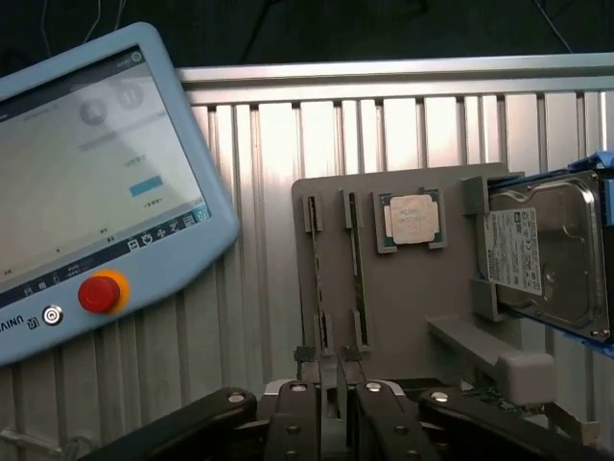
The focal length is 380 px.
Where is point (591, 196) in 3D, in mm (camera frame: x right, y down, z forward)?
(164, -22, 215)

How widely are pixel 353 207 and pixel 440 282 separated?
113 millimetres

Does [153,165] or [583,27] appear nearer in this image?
[153,165]

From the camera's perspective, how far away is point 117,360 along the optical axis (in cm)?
35.7

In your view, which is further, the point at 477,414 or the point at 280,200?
the point at 280,200

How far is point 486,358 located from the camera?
24.7cm

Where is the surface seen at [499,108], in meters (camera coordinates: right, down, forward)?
(0.191, -0.125, 0.369)

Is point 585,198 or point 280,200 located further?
point 280,200

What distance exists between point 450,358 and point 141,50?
15.56 inches

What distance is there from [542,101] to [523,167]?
0.07 m

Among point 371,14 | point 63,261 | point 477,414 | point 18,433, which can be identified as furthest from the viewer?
point 371,14

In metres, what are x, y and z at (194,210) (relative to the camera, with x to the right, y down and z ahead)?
(-0.096, -0.021, 0.323)

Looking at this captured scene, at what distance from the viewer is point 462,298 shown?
358 mm

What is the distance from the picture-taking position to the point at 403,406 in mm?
95

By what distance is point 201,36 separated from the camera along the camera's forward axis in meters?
1.17

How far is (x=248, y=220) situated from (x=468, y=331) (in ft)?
0.71

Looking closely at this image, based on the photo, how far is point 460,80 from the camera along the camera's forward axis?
36.7 centimetres

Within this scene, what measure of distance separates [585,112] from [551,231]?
0.20 metres

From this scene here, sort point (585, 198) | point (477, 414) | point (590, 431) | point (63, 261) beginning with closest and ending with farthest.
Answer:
point (477, 414)
point (585, 198)
point (590, 431)
point (63, 261)

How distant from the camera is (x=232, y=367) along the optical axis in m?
0.36

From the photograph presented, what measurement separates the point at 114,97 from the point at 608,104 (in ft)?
1.53

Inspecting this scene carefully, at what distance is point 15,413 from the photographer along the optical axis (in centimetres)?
35.4

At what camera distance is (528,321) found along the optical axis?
0.37 m
